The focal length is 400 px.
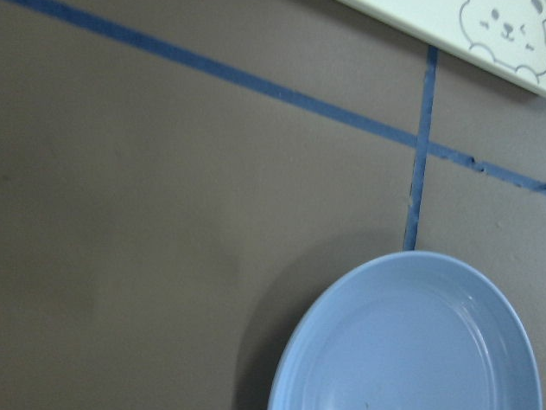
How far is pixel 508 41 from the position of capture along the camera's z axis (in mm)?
334

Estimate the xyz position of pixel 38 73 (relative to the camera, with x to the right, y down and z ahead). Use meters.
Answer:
(-0.124, -0.070, 0.213)

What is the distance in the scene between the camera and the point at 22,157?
8.11 inches

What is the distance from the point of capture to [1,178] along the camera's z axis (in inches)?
7.94

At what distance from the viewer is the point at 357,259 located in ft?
0.872

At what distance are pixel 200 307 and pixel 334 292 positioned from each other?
7.7 cm

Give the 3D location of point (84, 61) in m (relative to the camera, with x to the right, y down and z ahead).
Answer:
(-0.104, -0.079, 0.221)

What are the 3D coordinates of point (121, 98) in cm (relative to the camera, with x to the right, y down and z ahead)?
(-8.5, -6.0, 22.6)

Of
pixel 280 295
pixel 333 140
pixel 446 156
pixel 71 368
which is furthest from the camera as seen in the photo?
pixel 446 156

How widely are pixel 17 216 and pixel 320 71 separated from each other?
0.200 m

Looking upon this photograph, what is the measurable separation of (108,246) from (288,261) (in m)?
0.105

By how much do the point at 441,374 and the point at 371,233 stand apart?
4.28 inches

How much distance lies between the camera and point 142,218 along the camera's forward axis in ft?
0.730

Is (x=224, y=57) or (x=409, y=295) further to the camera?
(x=409, y=295)

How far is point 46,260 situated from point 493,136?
0.325 metres

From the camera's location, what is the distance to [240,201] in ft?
0.798

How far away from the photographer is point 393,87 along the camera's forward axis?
29.2 cm

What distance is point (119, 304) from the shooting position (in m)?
0.214

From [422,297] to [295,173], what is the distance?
12.1cm

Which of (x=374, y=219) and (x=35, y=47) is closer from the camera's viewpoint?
(x=35, y=47)

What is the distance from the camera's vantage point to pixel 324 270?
0.843 feet

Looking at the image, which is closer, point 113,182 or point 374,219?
point 113,182

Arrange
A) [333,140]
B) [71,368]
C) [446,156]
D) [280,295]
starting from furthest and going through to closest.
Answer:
[446,156] → [333,140] → [280,295] → [71,368]
